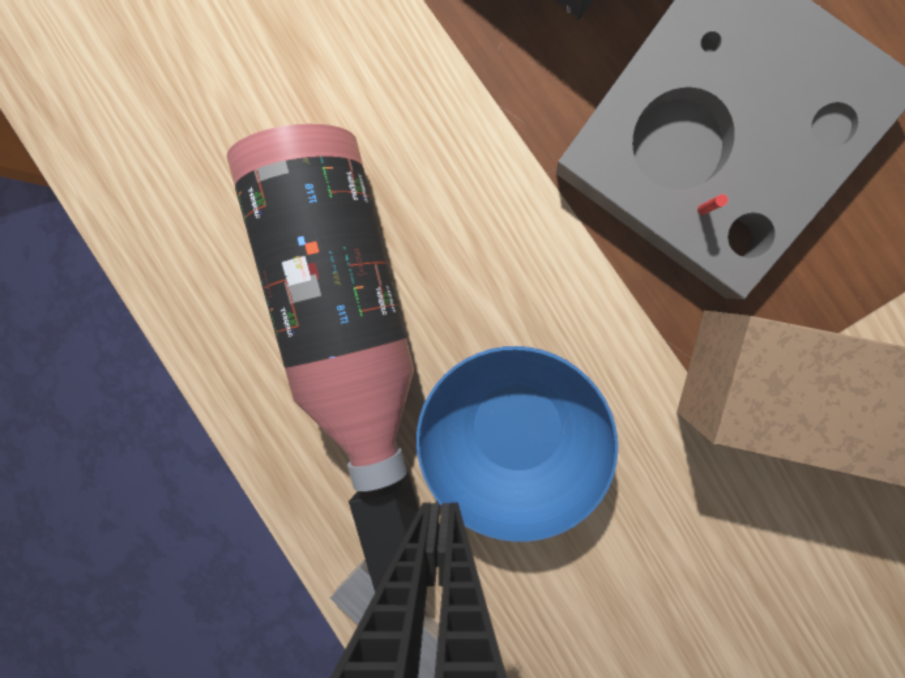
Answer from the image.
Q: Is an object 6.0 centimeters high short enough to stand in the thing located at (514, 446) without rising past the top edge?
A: No
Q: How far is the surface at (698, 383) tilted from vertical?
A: 0 degrees
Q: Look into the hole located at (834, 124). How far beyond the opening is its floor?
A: 0.5 centimeters
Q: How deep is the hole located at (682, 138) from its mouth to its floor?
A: 1.6 centimeters
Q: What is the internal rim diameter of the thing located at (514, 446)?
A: 10.0 centimeters
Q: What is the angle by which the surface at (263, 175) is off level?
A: 8 degrees
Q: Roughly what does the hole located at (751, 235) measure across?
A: 2.1 centimeters
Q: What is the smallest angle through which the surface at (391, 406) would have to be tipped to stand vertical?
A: 26 degrees
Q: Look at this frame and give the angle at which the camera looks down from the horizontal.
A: 79 degrees
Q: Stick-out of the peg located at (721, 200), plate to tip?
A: 2.5 centimeters
